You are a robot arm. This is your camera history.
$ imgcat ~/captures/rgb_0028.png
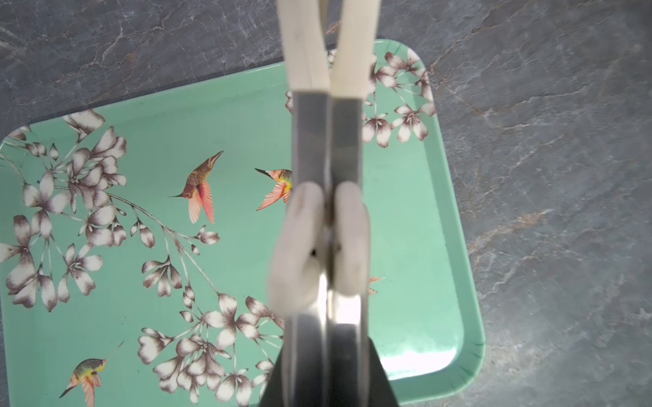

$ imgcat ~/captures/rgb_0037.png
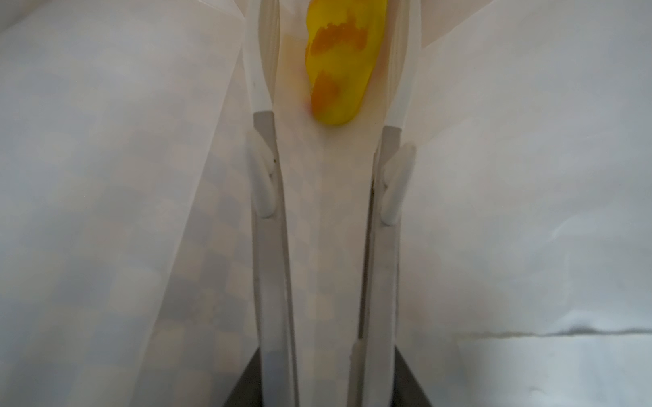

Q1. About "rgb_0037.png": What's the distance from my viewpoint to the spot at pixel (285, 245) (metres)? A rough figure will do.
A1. 0.07m

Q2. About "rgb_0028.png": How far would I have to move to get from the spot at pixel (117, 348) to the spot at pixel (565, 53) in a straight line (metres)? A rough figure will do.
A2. 0.52m

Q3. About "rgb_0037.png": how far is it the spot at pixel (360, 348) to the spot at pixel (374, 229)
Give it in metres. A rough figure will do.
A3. 0.03m

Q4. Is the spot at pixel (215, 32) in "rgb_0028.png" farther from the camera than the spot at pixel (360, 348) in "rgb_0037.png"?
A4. yes

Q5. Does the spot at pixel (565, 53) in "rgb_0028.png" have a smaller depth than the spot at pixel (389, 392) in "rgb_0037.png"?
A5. no

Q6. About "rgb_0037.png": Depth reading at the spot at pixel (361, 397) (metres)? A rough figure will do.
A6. 0.07m

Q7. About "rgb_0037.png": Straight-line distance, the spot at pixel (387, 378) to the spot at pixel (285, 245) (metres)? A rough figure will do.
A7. 0.04m

